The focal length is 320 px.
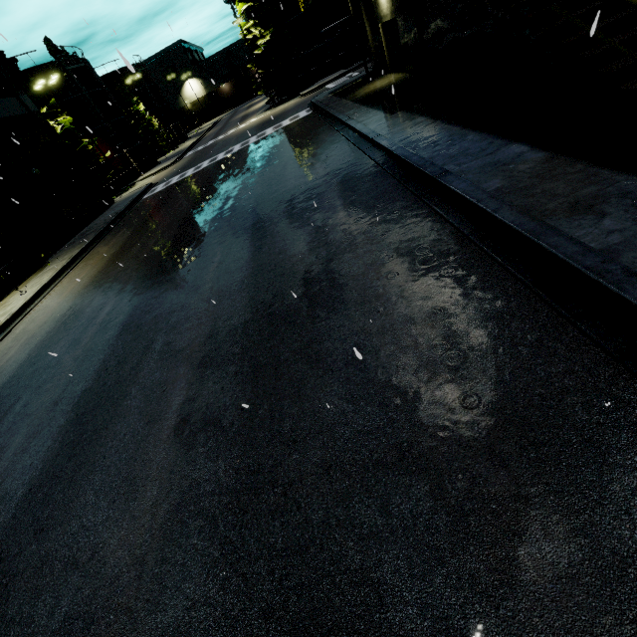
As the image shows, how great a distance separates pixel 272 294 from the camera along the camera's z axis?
640cm

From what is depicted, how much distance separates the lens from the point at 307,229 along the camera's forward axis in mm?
8047

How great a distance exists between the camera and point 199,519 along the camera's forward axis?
3.50 m

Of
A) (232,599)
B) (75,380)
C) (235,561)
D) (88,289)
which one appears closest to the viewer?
(232,599)

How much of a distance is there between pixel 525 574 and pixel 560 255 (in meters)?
3.33

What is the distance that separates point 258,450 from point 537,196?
5.42 m

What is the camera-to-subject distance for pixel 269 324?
18.6 ft

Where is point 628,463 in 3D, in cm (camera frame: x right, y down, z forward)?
(238, 111, 244)

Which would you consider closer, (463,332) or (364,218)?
(463,332)

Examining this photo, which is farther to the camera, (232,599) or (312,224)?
(312,224)

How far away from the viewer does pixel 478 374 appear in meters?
3.44

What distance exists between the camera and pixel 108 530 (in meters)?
3.87

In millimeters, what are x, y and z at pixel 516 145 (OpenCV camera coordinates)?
(3906, -3414, 6297)

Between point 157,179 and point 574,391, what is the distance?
117ft

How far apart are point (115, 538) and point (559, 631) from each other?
431 cm

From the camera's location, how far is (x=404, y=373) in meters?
3.82

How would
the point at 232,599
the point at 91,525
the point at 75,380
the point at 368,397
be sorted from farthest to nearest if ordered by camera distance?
1. the point at 75,380
2. the point at 91,525
3. the point at 368,397
4. the point at 232,599

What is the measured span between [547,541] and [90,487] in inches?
214

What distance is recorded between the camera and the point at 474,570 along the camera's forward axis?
7.70 ft

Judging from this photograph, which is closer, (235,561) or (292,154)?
(235,561)

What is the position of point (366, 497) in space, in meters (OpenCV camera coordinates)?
(0.45, 1.68, 3.00)

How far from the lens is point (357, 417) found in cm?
364

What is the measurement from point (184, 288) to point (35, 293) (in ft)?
34.5
